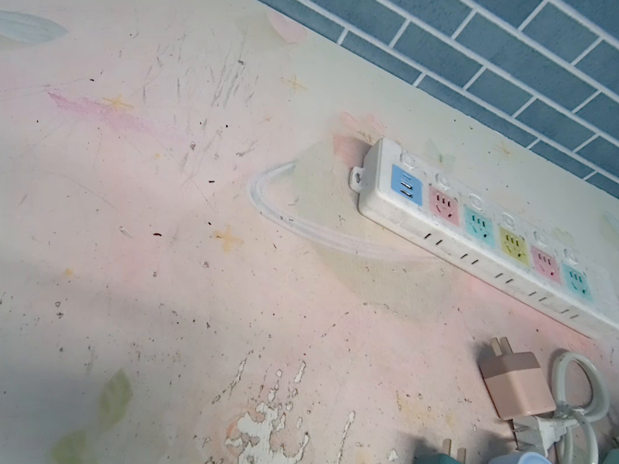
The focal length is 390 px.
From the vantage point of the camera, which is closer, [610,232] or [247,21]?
[247,21]

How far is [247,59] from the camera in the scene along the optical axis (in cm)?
41.6

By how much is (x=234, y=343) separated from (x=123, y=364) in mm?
70

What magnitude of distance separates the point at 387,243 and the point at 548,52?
383 millimetres

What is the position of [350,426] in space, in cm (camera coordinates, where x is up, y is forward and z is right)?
(-12.2, 25.3, 2.6)

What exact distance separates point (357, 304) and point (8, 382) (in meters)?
0.238

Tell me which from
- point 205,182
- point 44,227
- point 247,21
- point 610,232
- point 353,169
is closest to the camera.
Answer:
point 44,227

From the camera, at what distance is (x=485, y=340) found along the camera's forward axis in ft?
1.204

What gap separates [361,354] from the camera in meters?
0.290

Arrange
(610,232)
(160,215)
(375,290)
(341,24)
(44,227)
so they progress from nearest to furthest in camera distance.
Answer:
(44,227) → (160,215) → (375,290) → (341,24) → (610,232)

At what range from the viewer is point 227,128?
34.7 cm

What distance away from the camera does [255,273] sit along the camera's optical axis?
0.280 m

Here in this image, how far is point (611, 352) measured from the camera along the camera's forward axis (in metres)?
0.458

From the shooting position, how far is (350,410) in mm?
259

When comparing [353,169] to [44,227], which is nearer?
[44,227]

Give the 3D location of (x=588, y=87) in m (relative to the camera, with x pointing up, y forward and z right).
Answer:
(0.175, 0.617, 0.365)

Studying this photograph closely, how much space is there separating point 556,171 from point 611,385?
12.50 inches

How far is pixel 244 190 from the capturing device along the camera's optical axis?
1.040 feet

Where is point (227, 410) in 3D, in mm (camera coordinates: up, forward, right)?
(-100, 217, -49)

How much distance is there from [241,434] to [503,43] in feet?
1.833

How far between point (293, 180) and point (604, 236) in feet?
1.605

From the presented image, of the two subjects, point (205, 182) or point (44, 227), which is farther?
point (205, 182)

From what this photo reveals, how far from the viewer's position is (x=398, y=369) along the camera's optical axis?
299 millimetres
